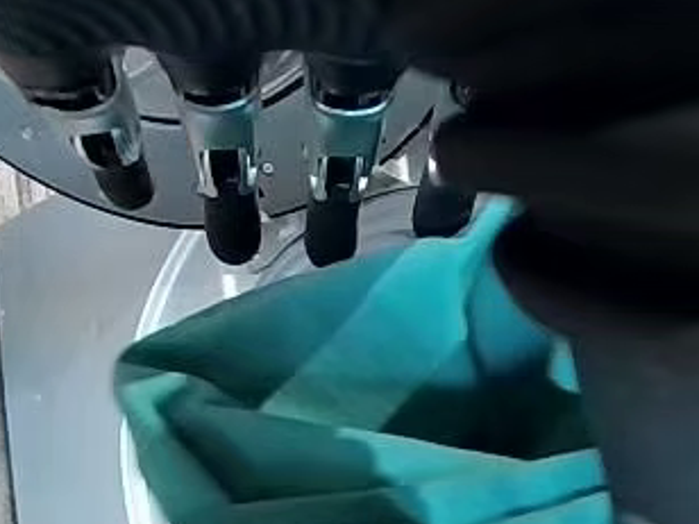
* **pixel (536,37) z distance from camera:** 60 mm
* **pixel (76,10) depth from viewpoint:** 84 mm
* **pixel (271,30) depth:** 86 mm
